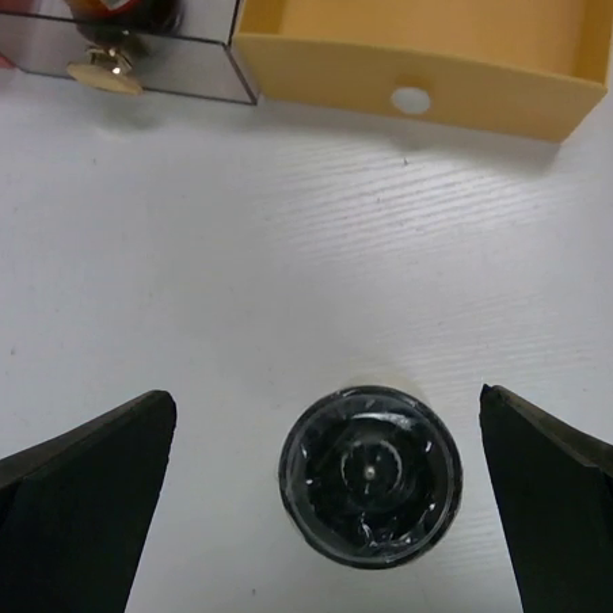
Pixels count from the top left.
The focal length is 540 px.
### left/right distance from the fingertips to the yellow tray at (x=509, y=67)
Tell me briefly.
Something like 3.2 in right.

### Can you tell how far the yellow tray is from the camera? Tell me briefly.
Roughly 9.6 in.

